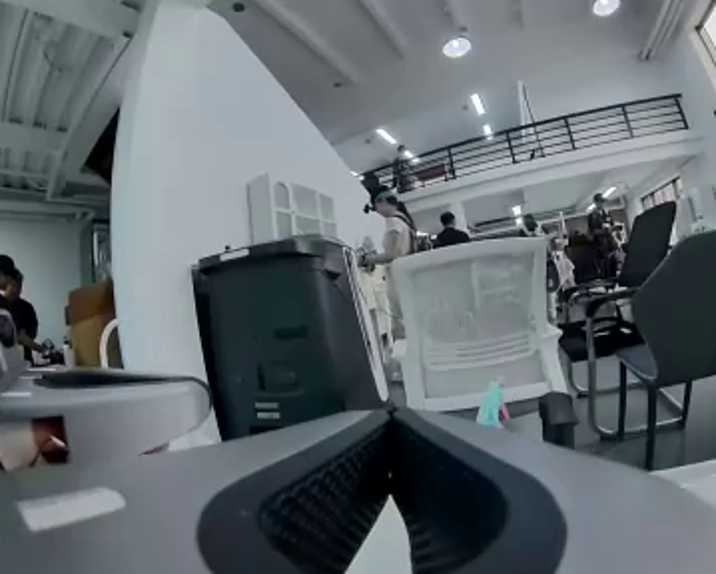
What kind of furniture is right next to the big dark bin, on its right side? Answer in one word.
Chair
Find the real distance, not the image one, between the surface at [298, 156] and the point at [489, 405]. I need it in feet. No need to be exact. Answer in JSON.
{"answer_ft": 11}
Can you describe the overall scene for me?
This is a busy indoor workspace with white walls, a high ceiling and an upper level behind a black railing. Several people are in the background, with a large dark bin and a number of chairs nearer the camera. The dark tips of a gripper are visible at the bottom.
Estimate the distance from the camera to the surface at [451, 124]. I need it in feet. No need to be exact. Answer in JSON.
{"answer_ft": 18}
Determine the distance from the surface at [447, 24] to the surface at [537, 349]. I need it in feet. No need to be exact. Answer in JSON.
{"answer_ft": 19}
